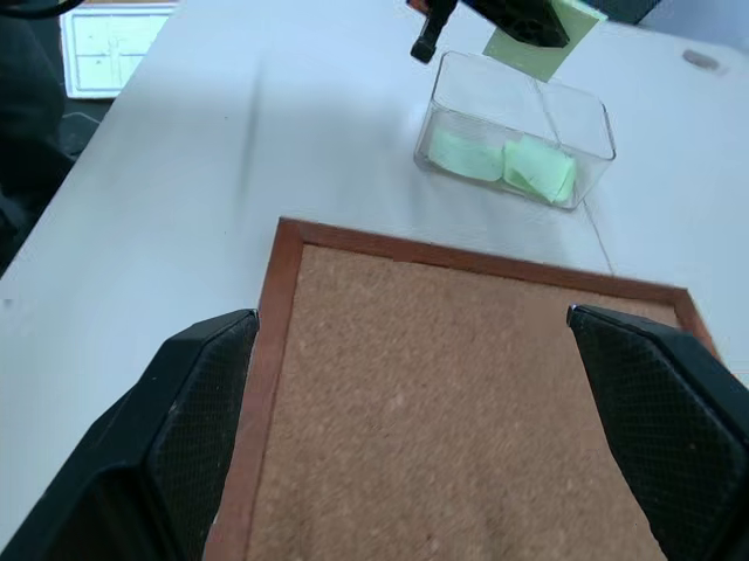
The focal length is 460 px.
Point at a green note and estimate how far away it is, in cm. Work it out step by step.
Location: (469, 158)
Edge pixels: (430, 145), (502, 167)
Size in the image = sqrt((502 - 430)^2 + (167 - 145)^2) = 75 px
Physical size ≈ 6.7 cm
Depth = focal length * physical size / size in the image = 460 * 6.7 / 75 = 41.1 cm
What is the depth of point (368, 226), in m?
0.329
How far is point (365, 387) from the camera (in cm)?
23.5
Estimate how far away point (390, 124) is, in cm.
41.3
